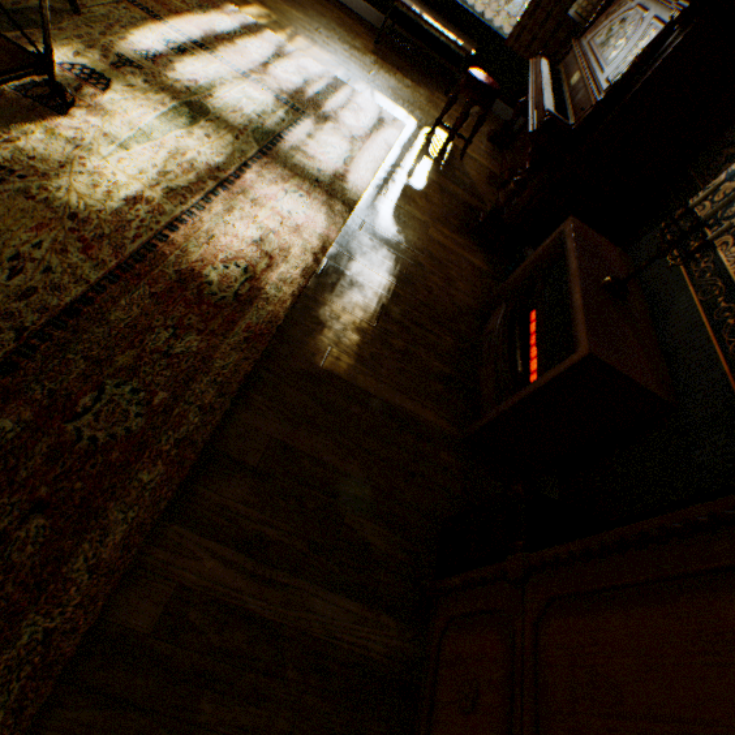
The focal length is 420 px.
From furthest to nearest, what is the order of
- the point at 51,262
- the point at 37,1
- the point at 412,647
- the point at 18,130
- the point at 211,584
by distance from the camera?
the point at 37,1 → the point at 18,130 → the point at 51,262 → the point at 412,647 → the point at 211,584

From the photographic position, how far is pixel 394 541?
186 centimetres

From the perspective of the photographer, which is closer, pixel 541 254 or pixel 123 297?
pixel 123 297

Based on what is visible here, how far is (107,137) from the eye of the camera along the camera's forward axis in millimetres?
2325

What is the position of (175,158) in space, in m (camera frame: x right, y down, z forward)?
(-1.13, -1.24, 2.47)

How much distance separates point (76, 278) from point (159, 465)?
36.5 inches

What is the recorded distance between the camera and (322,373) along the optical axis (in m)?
2.16

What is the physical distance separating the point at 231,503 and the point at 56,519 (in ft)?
1.75

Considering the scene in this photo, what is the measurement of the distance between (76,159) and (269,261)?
1053 mm

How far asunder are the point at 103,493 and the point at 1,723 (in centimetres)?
58

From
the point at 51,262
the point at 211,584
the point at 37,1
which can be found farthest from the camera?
the point at 37,1

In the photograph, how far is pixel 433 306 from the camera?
2855mm

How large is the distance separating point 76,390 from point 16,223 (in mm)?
858

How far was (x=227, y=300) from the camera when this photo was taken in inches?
82.6

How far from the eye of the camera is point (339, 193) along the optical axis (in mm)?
3021

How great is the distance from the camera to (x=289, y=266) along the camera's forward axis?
2403mm

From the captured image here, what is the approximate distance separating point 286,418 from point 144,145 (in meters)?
1.84

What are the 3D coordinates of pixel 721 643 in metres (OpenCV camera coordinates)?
(0.68, 0.53, 0.79)

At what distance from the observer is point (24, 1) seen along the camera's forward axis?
2.61m

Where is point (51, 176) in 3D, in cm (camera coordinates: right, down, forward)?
(-151, -92, 204)

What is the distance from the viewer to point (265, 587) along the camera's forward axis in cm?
156

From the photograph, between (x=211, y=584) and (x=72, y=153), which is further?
(x=72, y=153)

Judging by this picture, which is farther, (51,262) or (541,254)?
(541,254)
